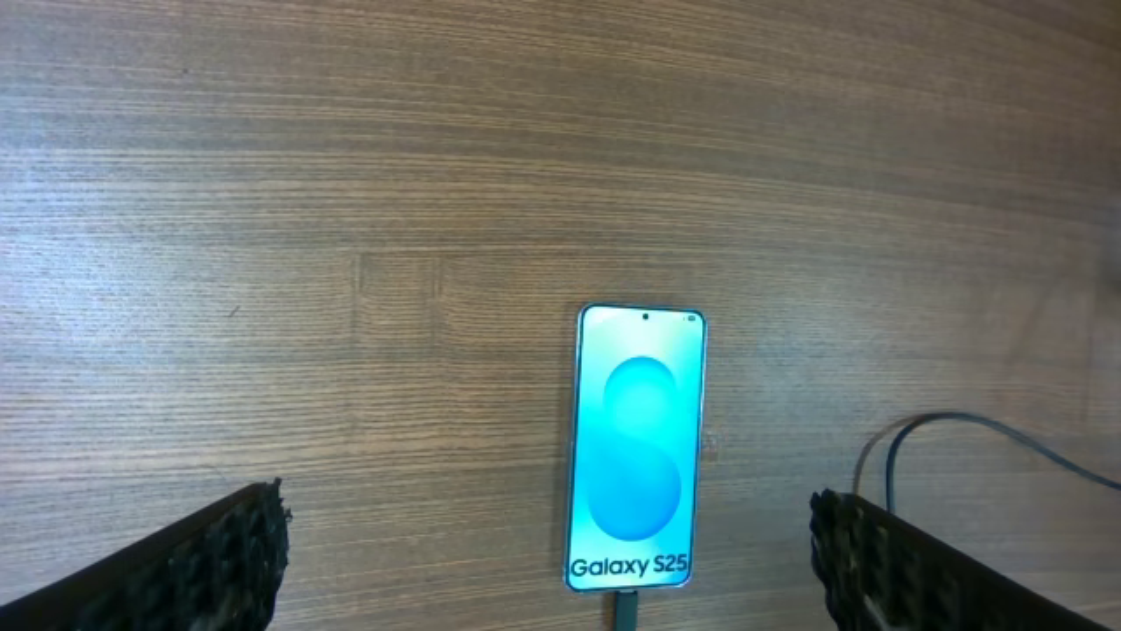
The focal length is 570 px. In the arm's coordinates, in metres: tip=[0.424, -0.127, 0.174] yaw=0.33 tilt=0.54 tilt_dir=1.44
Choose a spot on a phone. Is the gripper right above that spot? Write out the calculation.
Phone: pixel (640, 342)
Spot straight below the gripper: (457, 394)
Error right in the picture ~ 0.092 m
Error up in the picture ~ 0.027 m
Picture right, in the arm's axes = (cos(yaw), sin(yaw)) = (cos(0.33), sin(0.33)) = (0.946, 0.324)
Picture up, in the arm's axes = (-sin(yaw), cos(yaw)) = (-0.324, 0.946)
Move = error right * picture right + error up * picture up = 0.092 * (0.946, 0.324) + 0.027 * (-0.324, 0.946) = (0.078, 0.055) m
New position = tip + move = (0.424, -0.127) + (0.078, 0.055) = (0.502, -0.072) m
Length of the move = sqrt(0.078**2 + 0.055**2) = 0.095 m
Lined up (within 0.02 m)? 0.095 >= 0.02, so no
